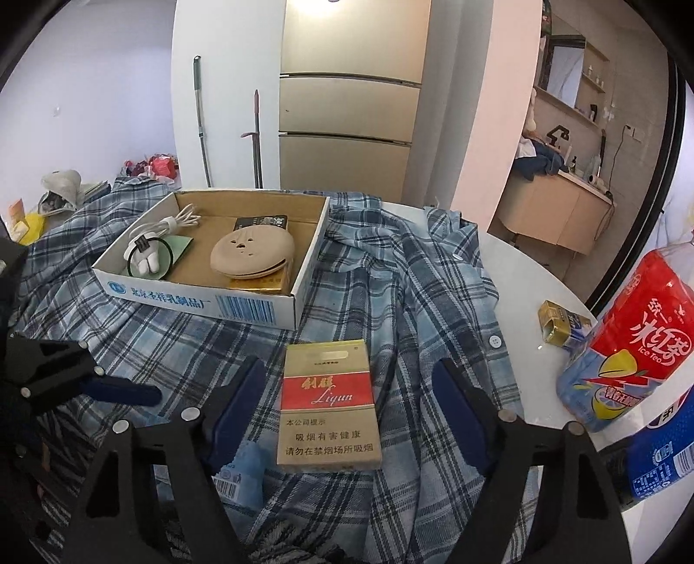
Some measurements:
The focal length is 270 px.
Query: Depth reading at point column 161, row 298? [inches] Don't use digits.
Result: eight inches
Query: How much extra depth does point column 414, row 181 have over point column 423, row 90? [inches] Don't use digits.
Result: fifteen inches
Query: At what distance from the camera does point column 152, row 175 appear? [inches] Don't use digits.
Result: eighty inches
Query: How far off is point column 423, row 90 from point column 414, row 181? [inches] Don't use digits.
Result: twenty-three inches
